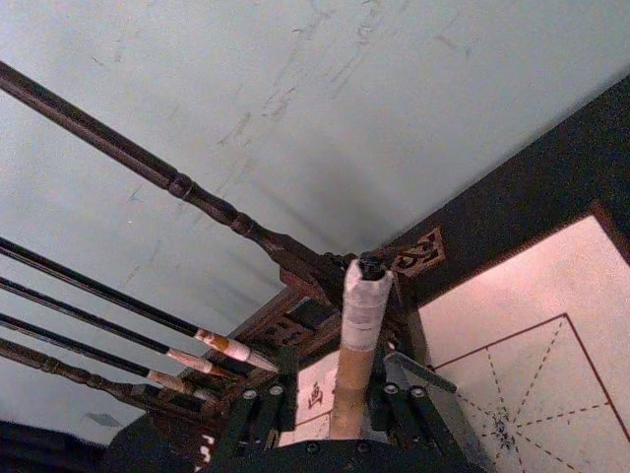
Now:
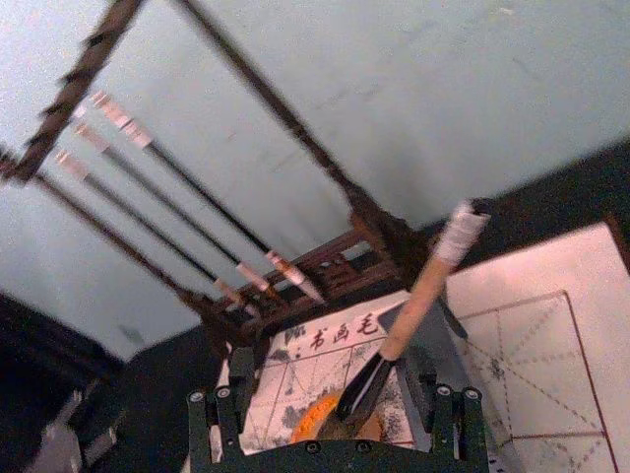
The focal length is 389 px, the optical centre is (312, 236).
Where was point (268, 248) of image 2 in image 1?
[195, 328]
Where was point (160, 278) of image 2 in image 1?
[86, 381]
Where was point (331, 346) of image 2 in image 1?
[308, 412]
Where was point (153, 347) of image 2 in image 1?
[129, 426]
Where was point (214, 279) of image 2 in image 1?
[145, 372]
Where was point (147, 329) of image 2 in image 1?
[117, 410]
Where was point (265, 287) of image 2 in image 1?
[209, 367]
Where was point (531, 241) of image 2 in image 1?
[506, 249]
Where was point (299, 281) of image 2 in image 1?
[245, 355]
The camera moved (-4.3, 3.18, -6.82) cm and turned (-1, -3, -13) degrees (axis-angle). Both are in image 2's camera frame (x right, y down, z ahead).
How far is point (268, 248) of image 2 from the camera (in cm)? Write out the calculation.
In image 1: (195, 328)
Lens distortion: small
Without the rotation = (195, 328) rotated by (1, 3, 13) degrees = (201, 294)
Disparity in x = 201 - 268 = -67 px
Pixels from centre = 201 - 312 = -111 px
Depth = (focal length * move right - pixels from centre * move ahead) / disparity = (389 * (-4.3) - (-111) * (-6.82)) / (-67) = (-1672.7 - 757.02) / (-67) = -2429.72 / (-67) = 36.3 cm
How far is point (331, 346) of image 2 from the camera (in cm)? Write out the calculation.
In image 1: (308, 412)
Lens distortion: small
Without the rotation = (308, 412) rotated by (1, 3, 13) degrees = (290, 401)
Disparity in y = 401 - 346 = 55 px
Pixels from centre = 401 - 236 = 165 px
Depth = (focal length * move down - pixels from centre * move ahead) / disparity = (389 * 3.18 - 165 * (-6.82)) / 55 = (1237.02 - (-1125.3)) / 55 = 2362.32 / 55 = 43.0 cm
